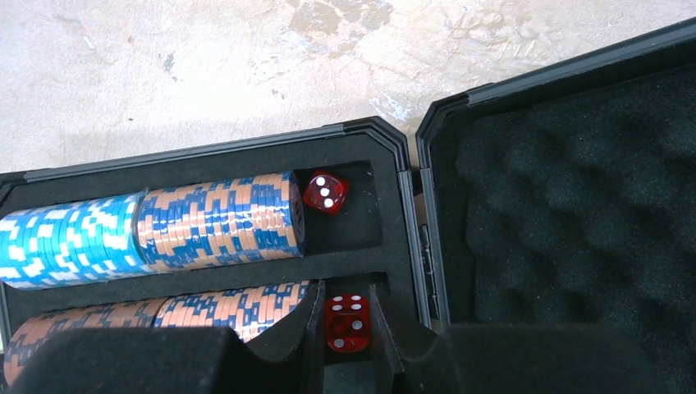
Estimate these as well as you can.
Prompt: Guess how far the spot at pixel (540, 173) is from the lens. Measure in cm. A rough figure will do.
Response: about 14 centimetres

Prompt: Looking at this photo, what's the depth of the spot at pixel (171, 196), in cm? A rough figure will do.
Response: about 16 centimetres

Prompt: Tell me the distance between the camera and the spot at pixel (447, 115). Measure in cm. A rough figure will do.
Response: about 14 centimetres

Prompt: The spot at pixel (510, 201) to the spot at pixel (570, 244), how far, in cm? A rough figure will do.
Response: about 3 centimetres

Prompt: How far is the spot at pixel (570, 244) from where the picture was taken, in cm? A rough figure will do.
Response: about 13 centimetres

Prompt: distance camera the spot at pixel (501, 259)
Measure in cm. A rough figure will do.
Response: about 15 centimetres

